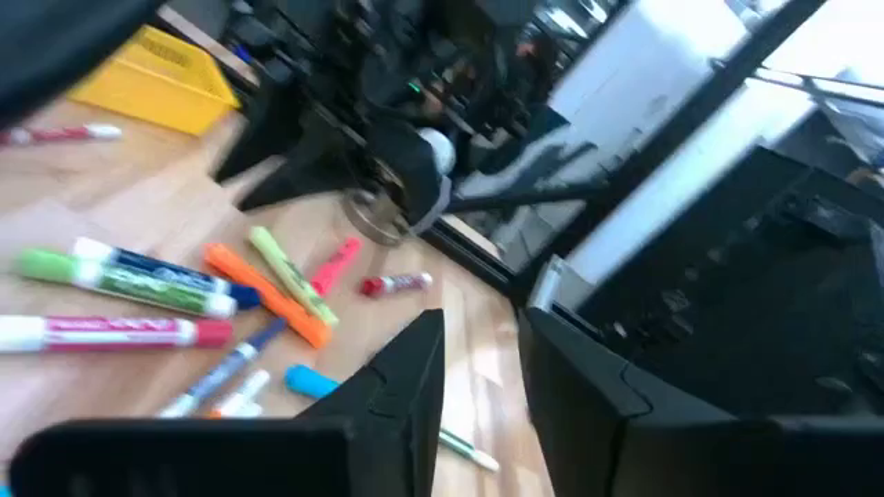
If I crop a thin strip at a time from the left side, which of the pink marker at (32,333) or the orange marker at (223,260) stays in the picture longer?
the orange marker
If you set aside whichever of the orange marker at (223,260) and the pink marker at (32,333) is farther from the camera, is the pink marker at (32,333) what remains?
yes
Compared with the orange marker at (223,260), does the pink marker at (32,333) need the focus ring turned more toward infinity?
no
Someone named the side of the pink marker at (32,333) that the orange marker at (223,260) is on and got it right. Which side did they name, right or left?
right
